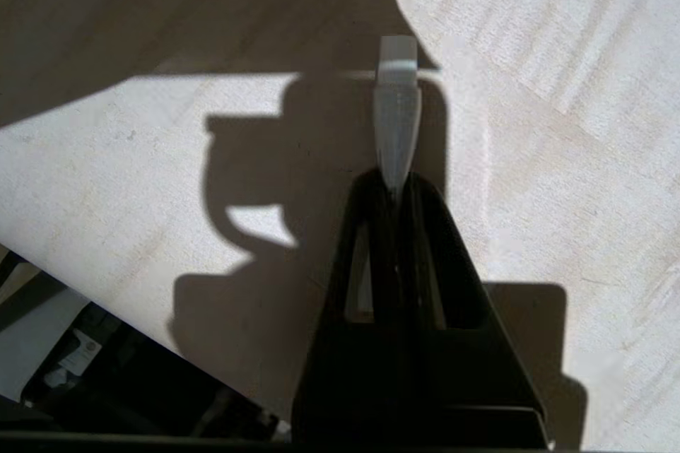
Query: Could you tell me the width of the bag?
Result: 1.2 centimeters.
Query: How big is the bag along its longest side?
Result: 4.3 centimeters.
